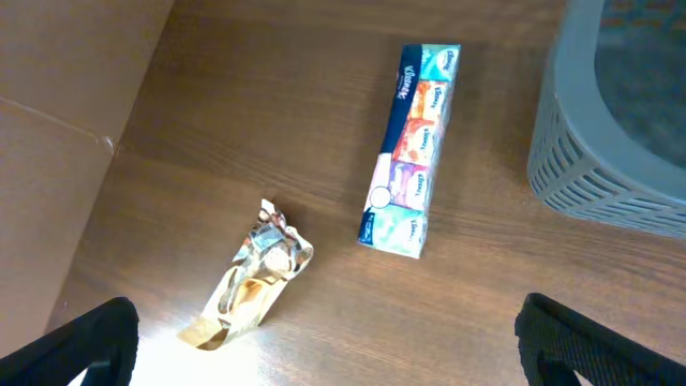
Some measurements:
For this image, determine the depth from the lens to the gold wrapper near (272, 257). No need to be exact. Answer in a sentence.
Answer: The camera's distance to the gold wrapper near (272, 257) comes out to 17 in.
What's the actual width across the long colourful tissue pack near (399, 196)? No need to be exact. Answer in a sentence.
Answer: The span of the long colourful tissue pack near (399, 196) from edge to edge is 3 in.
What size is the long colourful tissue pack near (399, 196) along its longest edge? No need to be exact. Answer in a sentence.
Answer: The overall length of the long colourful tissue pack near (399, 196) works out to 10 in.
